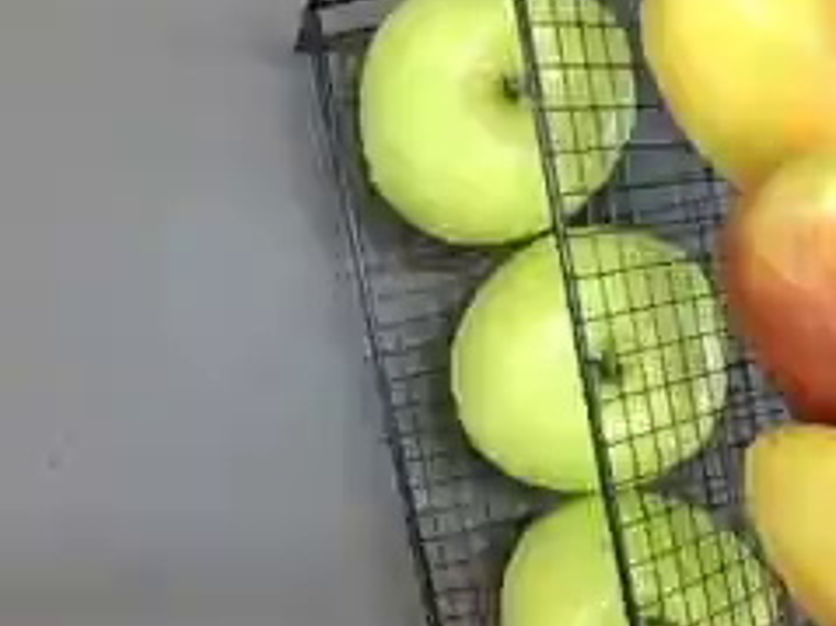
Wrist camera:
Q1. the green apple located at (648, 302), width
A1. It's about 0.108 m across.

